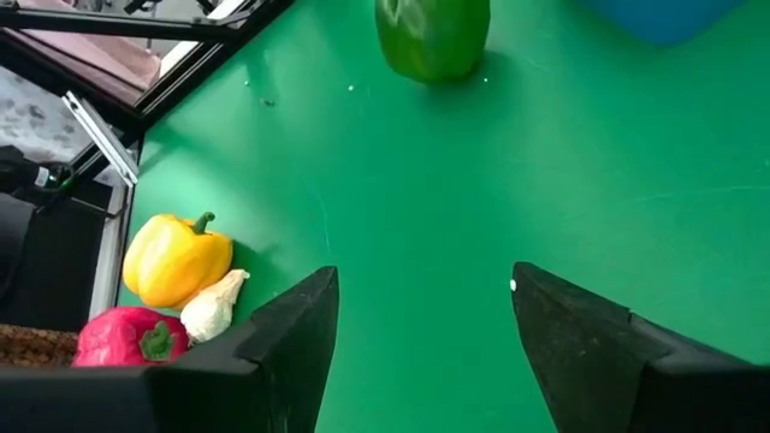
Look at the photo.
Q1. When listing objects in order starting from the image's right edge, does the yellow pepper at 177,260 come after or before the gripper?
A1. After.

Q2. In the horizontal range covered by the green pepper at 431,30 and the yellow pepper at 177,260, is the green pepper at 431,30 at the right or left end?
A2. Right.

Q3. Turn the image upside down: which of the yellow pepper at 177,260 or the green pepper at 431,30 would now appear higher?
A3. The yellow pepper.

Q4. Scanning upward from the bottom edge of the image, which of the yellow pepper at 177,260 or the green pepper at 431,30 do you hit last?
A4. The green pepper.

